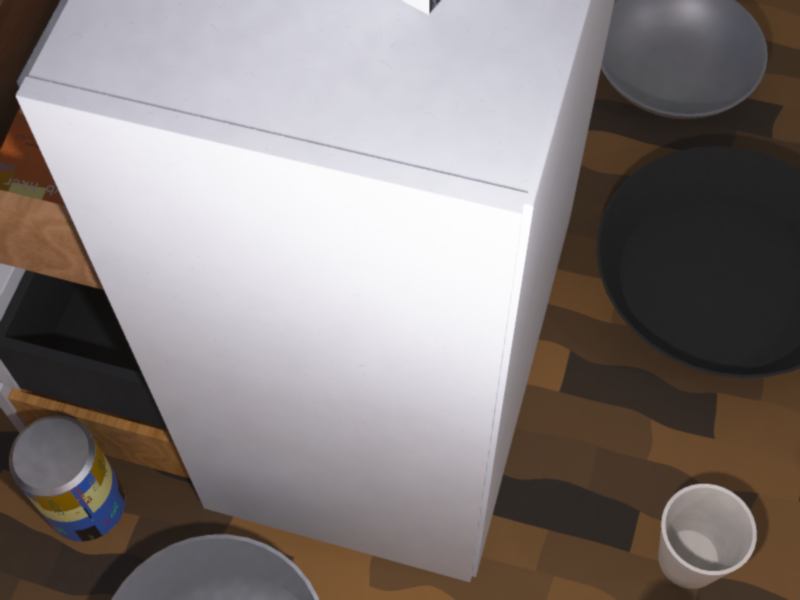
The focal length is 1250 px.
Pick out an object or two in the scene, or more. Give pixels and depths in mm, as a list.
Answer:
- can [67,478]: 950 mm
- cup [704,535]: 1044 mm

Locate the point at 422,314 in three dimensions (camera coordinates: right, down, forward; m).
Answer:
(0.011, 0.007, 0.637)

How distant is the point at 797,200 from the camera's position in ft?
3.854

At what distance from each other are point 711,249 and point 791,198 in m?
0.090

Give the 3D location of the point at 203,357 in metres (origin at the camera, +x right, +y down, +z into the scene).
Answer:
(-0.121, 0.035, 0.770)

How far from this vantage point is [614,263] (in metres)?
1.155

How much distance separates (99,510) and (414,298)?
0.490m

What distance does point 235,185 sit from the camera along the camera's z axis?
22.72 inches

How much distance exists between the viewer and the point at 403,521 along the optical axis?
0.941m

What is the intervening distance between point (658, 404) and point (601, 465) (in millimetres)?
79

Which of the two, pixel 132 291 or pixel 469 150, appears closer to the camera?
pixel 469 150

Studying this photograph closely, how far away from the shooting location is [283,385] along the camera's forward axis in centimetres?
77.3

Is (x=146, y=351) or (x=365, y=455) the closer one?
(x=146, y=351)

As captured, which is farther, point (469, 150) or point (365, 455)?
point (365, 455)

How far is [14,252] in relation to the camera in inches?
29.92

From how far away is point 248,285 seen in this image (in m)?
0.665

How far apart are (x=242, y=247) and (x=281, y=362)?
0.428ft

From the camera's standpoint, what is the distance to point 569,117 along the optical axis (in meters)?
0.667
